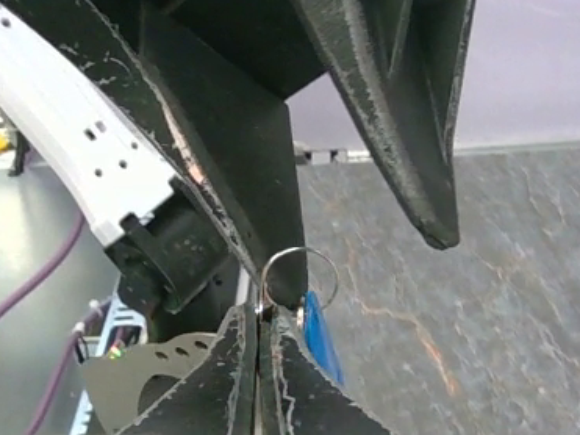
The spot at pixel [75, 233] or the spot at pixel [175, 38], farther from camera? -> the spot at pixel [75, 233]
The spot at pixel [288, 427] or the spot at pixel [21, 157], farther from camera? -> the spot at pixel [21, 157]
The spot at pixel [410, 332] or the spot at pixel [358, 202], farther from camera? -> the spot at pixel [358, 202]
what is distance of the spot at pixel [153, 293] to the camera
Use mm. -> 467 millimeters
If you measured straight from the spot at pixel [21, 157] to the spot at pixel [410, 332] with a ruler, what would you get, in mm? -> 505 millimeters
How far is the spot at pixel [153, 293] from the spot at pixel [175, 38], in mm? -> 306 millimeters
